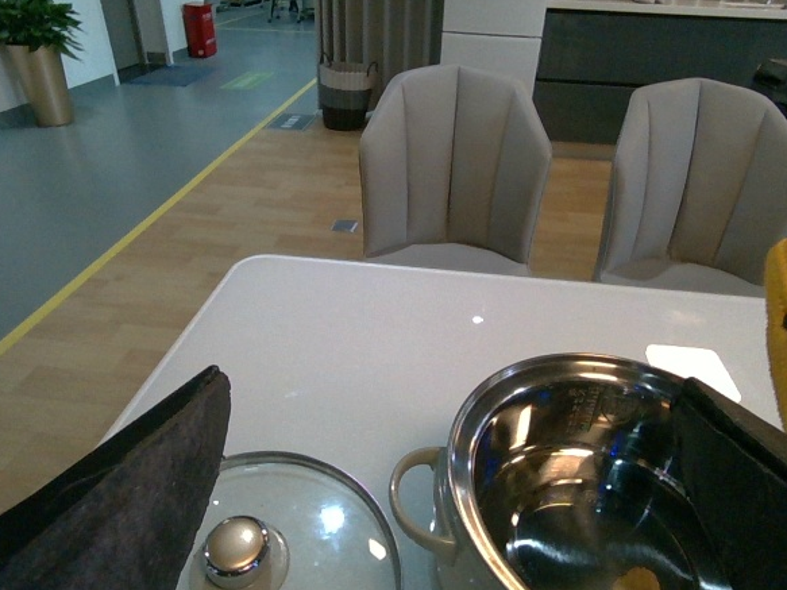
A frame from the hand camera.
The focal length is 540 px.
Q: Which way, and how far, should the hand shift sideways to be centered on the lid located at (285, 539)? Answer in cm. Roughly is fine.
A: 10 to the left
Q: Tell me how much farther the gripper must advance to line up with the lid located at (285, 539). Answer in cm. Roughly is fine. Leave out the unit.
A: 20
Q: Compute the up-down displacement of the lid located at (285, 539) from the gripper's pointing axis in the gripper frame. Answer in cm. Roughly is fine.
A: 34 down
